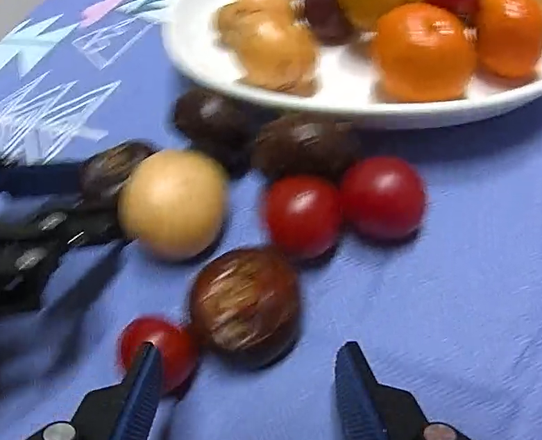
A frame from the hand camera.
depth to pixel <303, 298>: 0.153 m
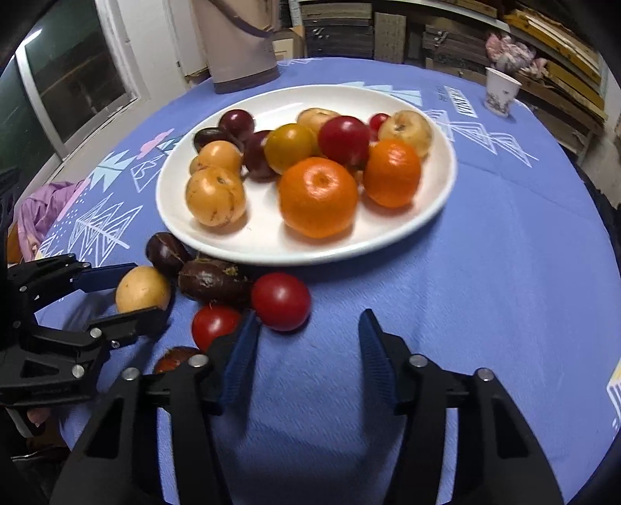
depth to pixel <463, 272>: 0.132 m
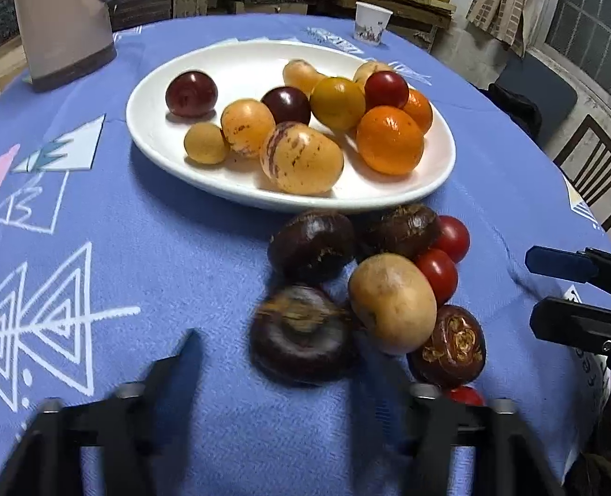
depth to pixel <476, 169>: 0.244 m
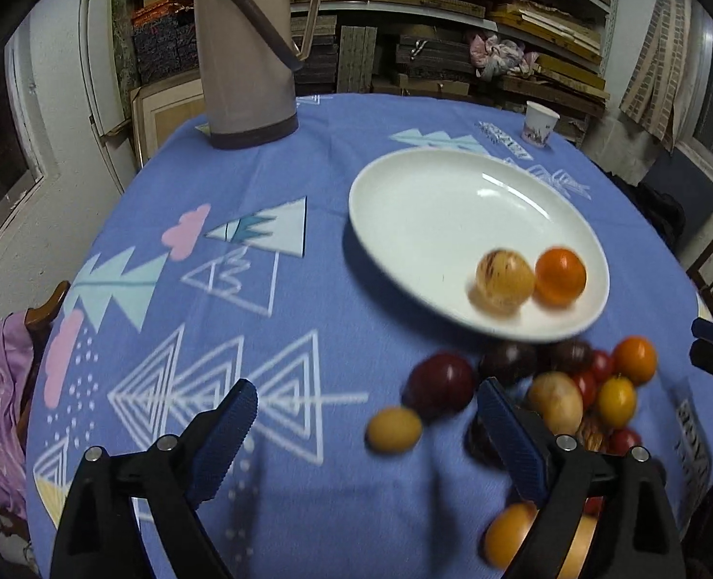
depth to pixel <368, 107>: 0.519 m
